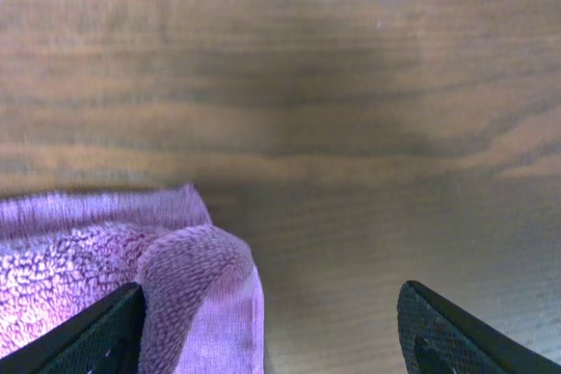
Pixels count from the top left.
Seen from the wrist camera, the violet-purple microfibre cloth at (39, 254) is offset from the fingertips by 93mm to the left.
